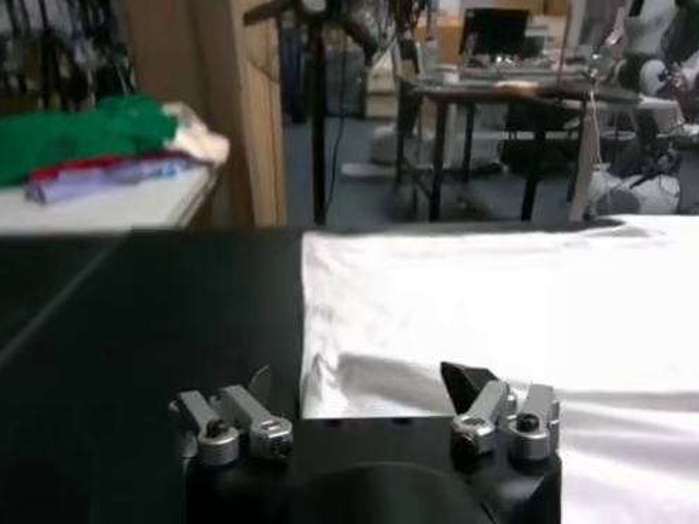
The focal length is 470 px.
From the look of it, the spot at pixel [111, 453] is 9.9 in from the camera.
From the look of it, the spot at pixel [13, 158] is 27.2 in from the camera.
From the look of it, the spot at pixel [695, 416] is 11.1 in from the camera.
From the look of it, the spot at pixel [170, 258] is 18.3 in from the camera.
